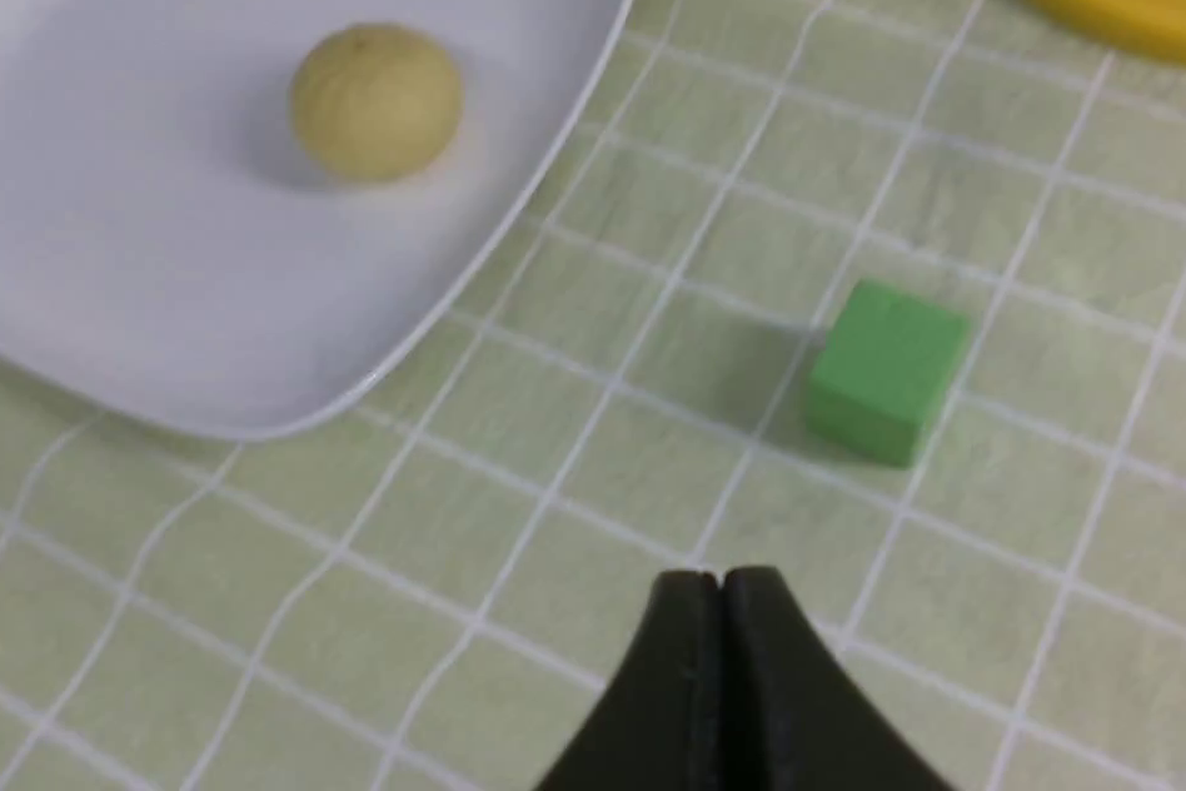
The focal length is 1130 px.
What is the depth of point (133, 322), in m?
0.384
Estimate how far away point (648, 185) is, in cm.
39.2
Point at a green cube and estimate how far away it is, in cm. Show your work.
Location: (892, 351)
Edge pixels: (851, 449), (912, 297)
Apparent span = √((912 - 851)² + (449 - 297)²) = 164 px
Physical span ≈ 4.9 cm
Depth = focal length × physical span / apparent span = 1130 × 4.9 / 164 = 33.8 cm
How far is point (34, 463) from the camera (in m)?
0.365
